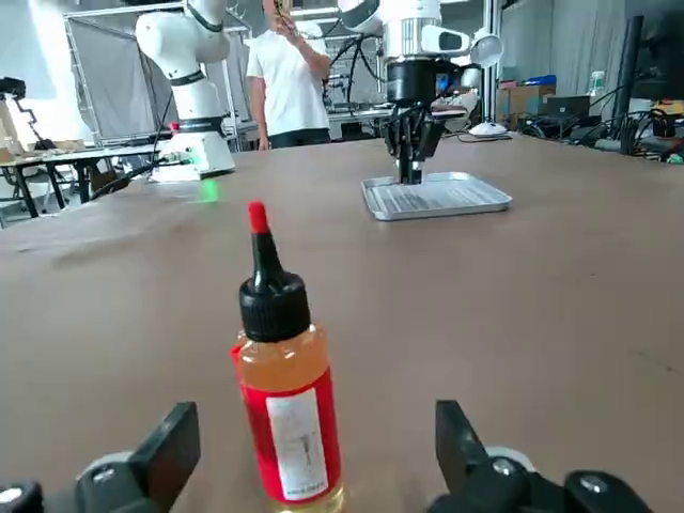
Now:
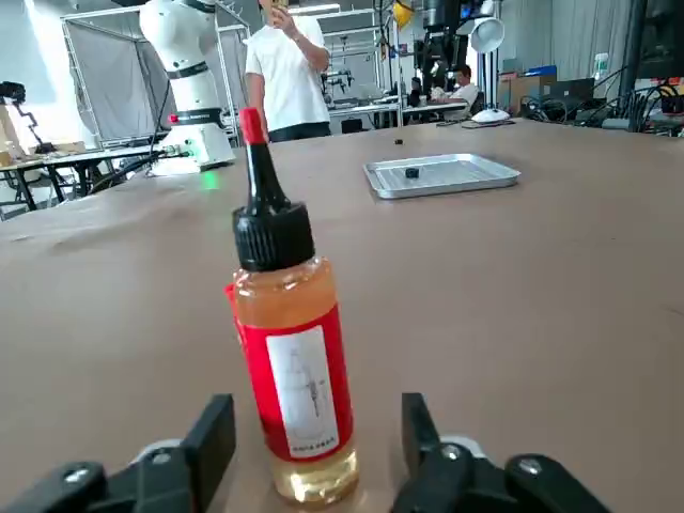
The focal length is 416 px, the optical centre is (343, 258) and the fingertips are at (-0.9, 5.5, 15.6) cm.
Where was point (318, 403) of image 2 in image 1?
[310, 455]
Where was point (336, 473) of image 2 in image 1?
[324, 508]
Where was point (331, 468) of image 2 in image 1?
[320, 505]
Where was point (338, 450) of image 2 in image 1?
[327, 493]
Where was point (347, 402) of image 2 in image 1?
[336, 447]
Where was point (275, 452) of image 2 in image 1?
[271, 495]
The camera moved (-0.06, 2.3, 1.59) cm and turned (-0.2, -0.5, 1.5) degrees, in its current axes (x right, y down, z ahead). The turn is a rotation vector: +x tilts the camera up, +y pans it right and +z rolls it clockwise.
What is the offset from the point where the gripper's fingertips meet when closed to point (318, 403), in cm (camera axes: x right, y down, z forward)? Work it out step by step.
Match in image 1: (310, 455)
Lens distortion: small
With the camera's turn undone = (310, 455) rotated by (0.2, 0.5, -1.5) degrees = (319, 454)
Parallax in y = 454 - 403 = 51 px
Pixels from centre = 454 - 258 = 196 px
Depth = (focal length * move down - pixels from centre * move ahead) / parallax = (416 * 2.3 - 196 * 1.59) / 51 = (956.8 - 311.64) / 51 = 645.16 / 51 = 12.7 cm
Right of the camera = (x - centre x) * depth / focal length = (318 - 343) * 12.7 / 416 = -0.8 cm
Down from the camera = (y - centre y) * depth / focal length = (403 - 258) * 12.7 / 416 = 4.4 cm
Offset = (right, down, depth) - fingertips = (-0.8, 4.4, 12.7) - (-0.9, 5.5, 15.6) = (0.1, -1.1, -2.9) cm
Would the fingertips close on that exact spot? maybe
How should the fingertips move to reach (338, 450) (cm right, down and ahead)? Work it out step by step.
Match in image 1: (327, 493)
Lens distortion: small
With the camera's turn undone = (327, 493) rotated by (0.2, 0.5, -1.5) degrees = (337, 491)
Parallax in y = 491 - 450 = 41 px
Pixels from centre = 491 - 258 = 233 px
Depth = (focal length * move down - pixels from centre * move ahead) / parallax = (416 * 2.3 - 233 * 1.59) / 41 = (956.8 - 370.47) / 41 = 586.33 / 41 = 14.3 cm
Right of the camera = (x - centre x) * depth / focal length = (338 - 343) * 14.3 / 416 = -0.2 cm
Down from the camera = (y - centre y) * depth / focal length = (450 - 258) * 14.3 / 416 = 6.6 cm
Offset = (right, down, depth) - fingertips = (-0.2, 6.6, 14.3) - (-0.9, 5.5, 15.6) = (0.7, 1.1, -1.3) cm
Would the fingertips close on that exact spot? maybe
